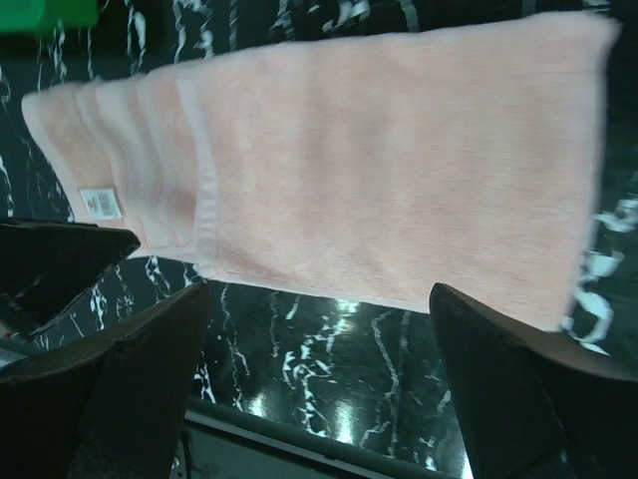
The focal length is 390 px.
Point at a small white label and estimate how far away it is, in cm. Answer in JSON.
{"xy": [101, 202], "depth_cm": 37.8}
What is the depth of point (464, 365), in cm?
11.6
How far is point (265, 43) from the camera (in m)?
0.293
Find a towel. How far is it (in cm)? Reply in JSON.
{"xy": [373, 169], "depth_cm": 26.2}
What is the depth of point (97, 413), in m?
0.077
